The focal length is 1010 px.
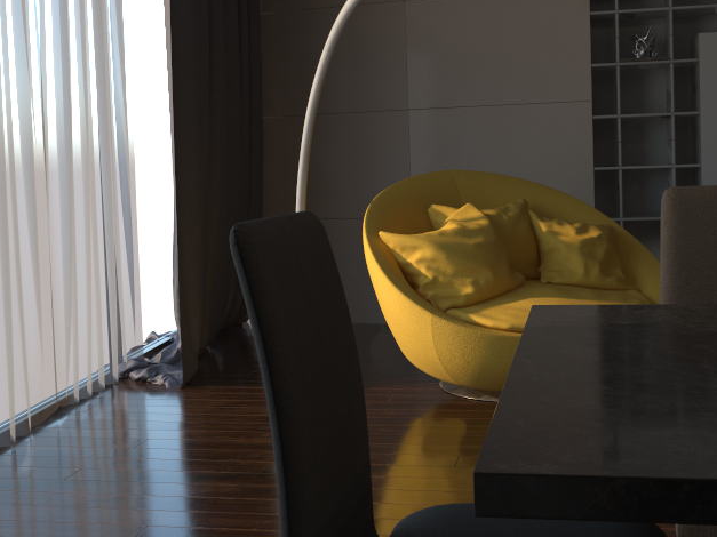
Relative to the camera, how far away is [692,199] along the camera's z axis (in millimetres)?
2187

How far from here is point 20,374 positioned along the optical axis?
4053 mm

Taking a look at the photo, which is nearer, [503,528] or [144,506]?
[503,528]

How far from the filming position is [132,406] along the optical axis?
180 inches

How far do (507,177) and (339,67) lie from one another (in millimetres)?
1832

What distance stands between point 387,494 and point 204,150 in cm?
277

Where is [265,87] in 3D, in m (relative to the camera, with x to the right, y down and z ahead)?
(-0.63, -1.23, 6.77)

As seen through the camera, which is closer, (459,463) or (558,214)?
(459,463)

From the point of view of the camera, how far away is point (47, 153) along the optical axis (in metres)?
4.30

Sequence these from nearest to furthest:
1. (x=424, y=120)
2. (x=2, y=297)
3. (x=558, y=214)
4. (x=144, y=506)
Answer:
(x=144, y=506)
(x=2, y=297)
(x=558, y=214)
(x=424, y=120)

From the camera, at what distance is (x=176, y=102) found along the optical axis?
16.4ft

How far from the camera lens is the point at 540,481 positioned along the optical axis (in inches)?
34.4

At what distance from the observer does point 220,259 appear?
5786mm

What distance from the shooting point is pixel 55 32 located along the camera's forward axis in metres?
4.38

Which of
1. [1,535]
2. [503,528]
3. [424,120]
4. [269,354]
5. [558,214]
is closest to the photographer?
[269,354]

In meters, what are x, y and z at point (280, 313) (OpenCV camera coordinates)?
(-0.10, 0.06, 1.28)

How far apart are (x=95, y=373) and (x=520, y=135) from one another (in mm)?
2998

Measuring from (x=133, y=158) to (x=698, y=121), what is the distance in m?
3.41

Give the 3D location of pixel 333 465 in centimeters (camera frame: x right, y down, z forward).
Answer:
(-3, 27, 139)

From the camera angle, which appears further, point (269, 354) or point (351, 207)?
point (351, 207)

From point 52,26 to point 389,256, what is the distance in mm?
1781

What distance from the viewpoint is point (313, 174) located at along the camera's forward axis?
6706 millimetres

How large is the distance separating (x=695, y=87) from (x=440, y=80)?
1.60 m
